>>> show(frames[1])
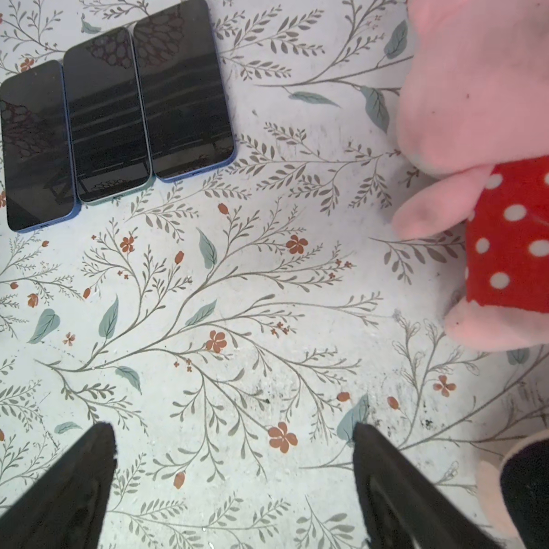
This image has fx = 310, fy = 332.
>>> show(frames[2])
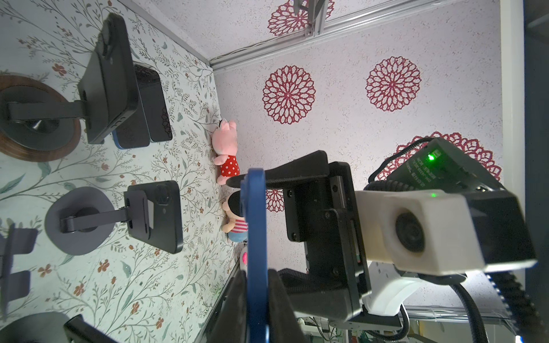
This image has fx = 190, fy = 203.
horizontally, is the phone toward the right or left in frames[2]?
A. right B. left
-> B. left
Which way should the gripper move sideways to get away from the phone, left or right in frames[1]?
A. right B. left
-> A. right
